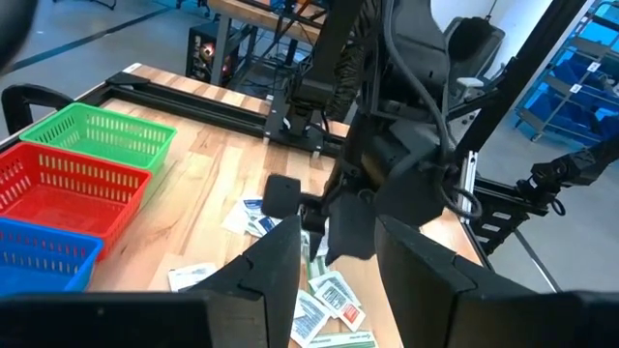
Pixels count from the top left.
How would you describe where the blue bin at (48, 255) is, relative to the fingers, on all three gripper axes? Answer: left 10.5 in, then down 4.7 in, then forward 6.3 in
